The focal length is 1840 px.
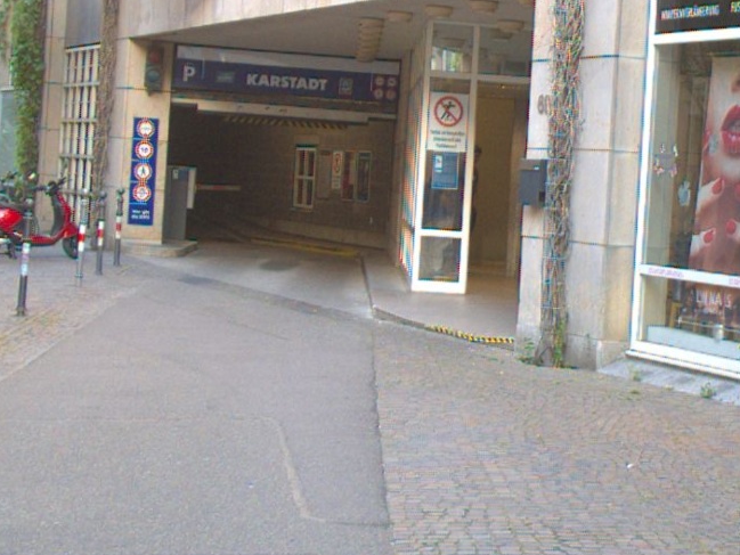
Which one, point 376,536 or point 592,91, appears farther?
point 592,91

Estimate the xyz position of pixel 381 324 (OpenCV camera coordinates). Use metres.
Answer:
(0.12, 0.44, 18.72)

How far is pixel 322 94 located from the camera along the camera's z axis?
97.0ft

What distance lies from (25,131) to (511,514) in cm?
2730

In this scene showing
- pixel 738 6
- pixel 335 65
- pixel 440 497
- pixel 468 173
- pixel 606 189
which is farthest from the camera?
pixel 335 65

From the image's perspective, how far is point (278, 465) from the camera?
9773 millimetres

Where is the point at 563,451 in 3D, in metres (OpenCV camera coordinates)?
(1.09, 0.94, 10.40)

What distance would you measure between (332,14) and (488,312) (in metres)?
4.76

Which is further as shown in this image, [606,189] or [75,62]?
[75,62]

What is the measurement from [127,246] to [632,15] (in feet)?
49.9

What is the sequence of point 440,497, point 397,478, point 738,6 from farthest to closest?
point 738,6, point 397,478, point 440,497

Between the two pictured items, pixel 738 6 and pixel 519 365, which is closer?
pixel 738 6

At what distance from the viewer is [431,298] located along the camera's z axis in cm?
2070

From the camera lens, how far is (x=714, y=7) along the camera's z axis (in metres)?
14.1

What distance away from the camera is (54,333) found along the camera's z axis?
57.4 feet

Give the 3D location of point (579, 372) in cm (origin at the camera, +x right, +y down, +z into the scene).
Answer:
(169, 73, 1479)

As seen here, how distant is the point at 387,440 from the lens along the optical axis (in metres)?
10.7

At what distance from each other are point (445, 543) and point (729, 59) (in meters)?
7.49

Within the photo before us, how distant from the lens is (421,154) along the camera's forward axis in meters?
27.0

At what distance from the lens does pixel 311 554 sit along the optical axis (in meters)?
7.61

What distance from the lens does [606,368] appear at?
15.0 meters

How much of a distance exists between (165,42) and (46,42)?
5672 millimetres

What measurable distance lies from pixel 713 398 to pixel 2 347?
20.8ft
